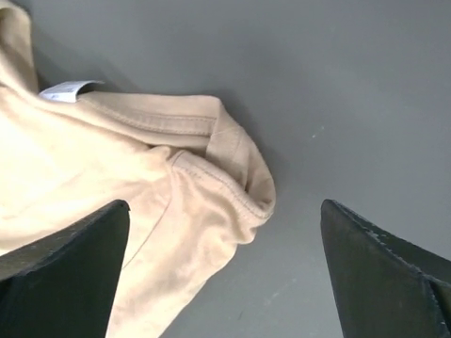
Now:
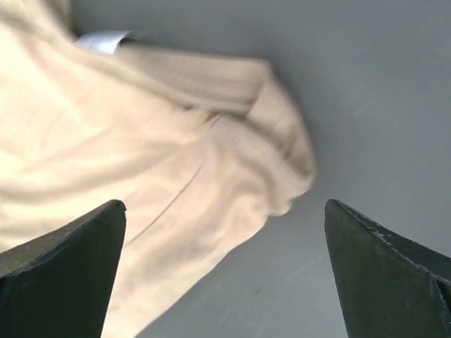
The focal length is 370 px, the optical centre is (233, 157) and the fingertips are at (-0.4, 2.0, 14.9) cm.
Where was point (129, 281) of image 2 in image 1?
[117, 316]
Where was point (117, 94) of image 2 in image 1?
[84, 139]
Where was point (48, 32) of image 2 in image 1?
[12, 88]
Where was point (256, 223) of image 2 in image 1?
[227, 252]
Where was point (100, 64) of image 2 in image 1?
[65, 112]
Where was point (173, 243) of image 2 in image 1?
[153, 276]
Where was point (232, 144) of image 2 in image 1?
[195, 178]
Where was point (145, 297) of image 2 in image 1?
[133, 331]
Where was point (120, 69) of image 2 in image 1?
[84, 115]
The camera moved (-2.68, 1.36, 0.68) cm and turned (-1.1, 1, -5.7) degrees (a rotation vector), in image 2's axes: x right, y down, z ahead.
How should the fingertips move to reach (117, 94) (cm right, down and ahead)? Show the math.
Match in image 1: (84, 139)
Lens distortion: small
Corrected for the turn = (84, 139) rotated by (1.1, -1, 5.7) degrees = (79, 117)
Parallax in x = 79 - 117 = -38 px
Pixels from centre = 79 - 233 = -154 px
Depth = (focal length · move right - pixels from centre · move ahead) / parallax = (370 · (-2.68) - (-154) · 0.68) / (-38) = (-991.6 - (-104.72)) / (-38) = -886.88 / (-38) = 23.3 cm
Right of the camera = (x - centre x) · depth / focal length = (117 - 233) · 23.3 / 370 = -7.3 cm
Down from the camera = (y - centre y) · depth / focal length = (94 - 157) · 23.3 / 370 = -4.0 cm
Offset = (right, down, depth) - fingertips = (-7.3, -4.0, 23.3) - (-0.4, 2.0, 14.9) = (-6.9, -6.0, 8.4) cm
Between the fingers? no
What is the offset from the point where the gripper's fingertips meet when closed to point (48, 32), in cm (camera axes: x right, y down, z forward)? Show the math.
Match in image 1: (12, 88)
Lens distortion: small
Corrected for the turn = (12, 88) rotated by (1.1, -1, 5.7) degrees = (11, 58)
Parallax in x = 11 - 48 = -37 px
Pixels from centre = 11 - 233 = -222 px
Depth = (focal length · move right - pixels from centre · move ahead) / parallax = (370 · (-2.68) - (-222) · 0.68) / (-37) = (-991.6 - (-150.96)) / (-37) = -840.64 / (-37) = 22.7 cm
Right of the camera ≈ -11.5 cm
Down from the camera ≈ -7.8 cm
Offset = (right, down, depth) - fingertips = (-11.5, -7.8, 22.7) - (-0.4, 2.0, 14.9) = (-11.1, -9.8, 7.8) cm
Between the fingers? no
